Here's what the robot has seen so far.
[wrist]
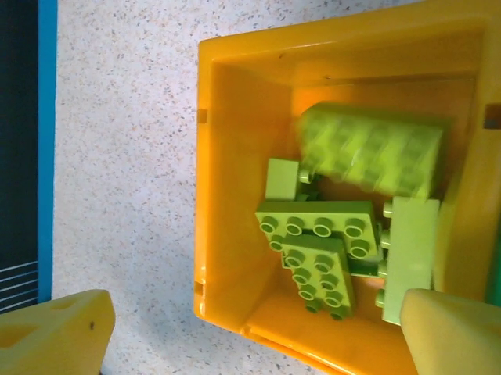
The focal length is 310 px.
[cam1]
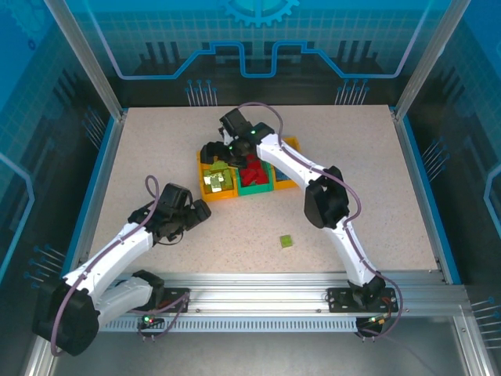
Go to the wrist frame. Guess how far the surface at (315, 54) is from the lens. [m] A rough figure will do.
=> Around 0.12 meters.
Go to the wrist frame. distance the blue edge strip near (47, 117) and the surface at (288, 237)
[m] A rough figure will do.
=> Around 0.41 meters.
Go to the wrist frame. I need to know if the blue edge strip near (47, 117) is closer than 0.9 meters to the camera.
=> Yes.
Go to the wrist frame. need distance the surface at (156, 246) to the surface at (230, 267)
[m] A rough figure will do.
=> Around 0.16 meters.
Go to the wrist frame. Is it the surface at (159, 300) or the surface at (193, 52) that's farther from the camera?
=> The surface at (159, 300).
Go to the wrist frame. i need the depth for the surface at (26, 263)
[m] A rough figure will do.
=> Around 0.51 meters.
